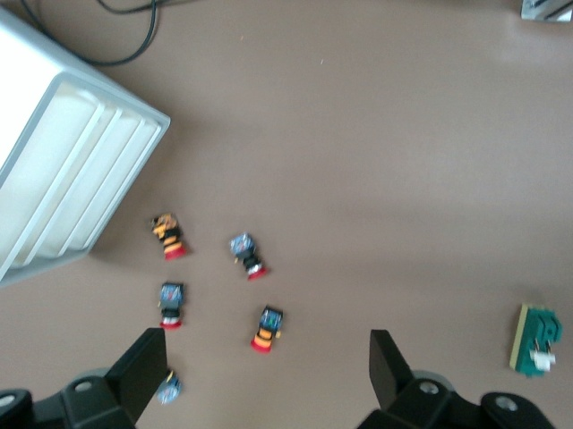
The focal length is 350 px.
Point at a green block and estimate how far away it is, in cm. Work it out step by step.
Pixel: (540, 330)
Edge pixels: (529, 376), (544, 308)
Apparent span = √((544 − 529)² + (376 − 308)²) = 70 px
Physical span ≈ 12.6 cm
Distance = focal length × physical span ÷ apparent span = 350 × 12.6 ÷ 70 = 63.0 cm
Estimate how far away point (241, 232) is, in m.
0.613
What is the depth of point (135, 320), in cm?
63.2
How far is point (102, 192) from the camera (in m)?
0.541
